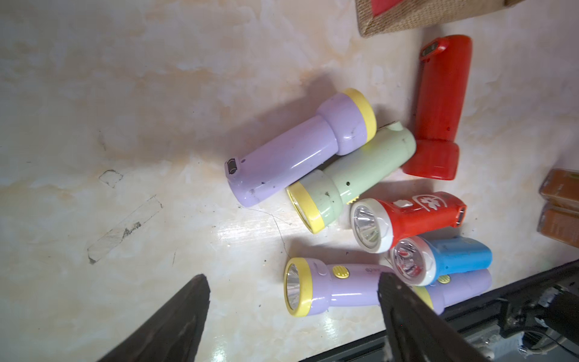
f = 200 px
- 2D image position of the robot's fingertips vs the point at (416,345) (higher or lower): higher
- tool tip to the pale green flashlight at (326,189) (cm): 7.8
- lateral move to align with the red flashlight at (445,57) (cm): right by 13.6
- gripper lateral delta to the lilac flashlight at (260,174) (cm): left by 2.3
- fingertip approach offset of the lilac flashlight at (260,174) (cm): 6.9
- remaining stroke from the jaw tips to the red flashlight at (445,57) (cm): 14.1
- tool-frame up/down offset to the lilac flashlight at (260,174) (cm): up by 2.2
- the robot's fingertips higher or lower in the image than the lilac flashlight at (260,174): lower
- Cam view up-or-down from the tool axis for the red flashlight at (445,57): up
